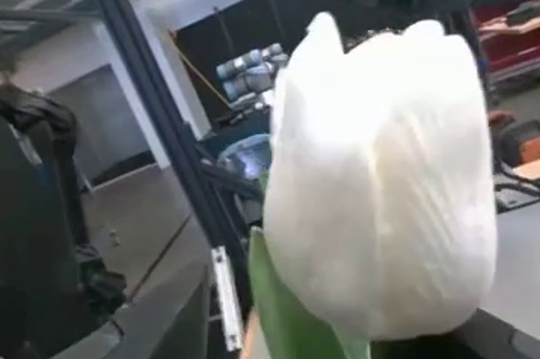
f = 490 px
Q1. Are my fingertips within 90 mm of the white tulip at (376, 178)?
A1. Yes

